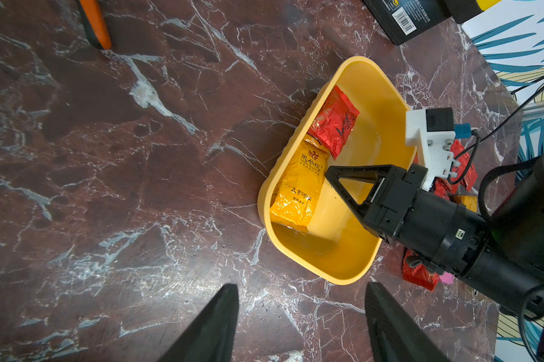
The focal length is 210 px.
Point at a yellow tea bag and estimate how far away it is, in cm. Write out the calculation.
Position in the image: (296, 192)
Endpoints: (285, 225), (315, 139)
Apparent size = sqrt((315 - 285)**2 + (225 - 139)**2) = 91 px
Real size ~ 10.5 cm
Depth = focal length * real size / apparent size = 210 * 10.5 / 91 = 24.2 cm
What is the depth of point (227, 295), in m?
0.084
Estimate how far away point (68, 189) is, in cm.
18.5
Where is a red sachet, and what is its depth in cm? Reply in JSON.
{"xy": [334, 120], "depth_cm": 28.0}
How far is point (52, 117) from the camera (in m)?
0.181
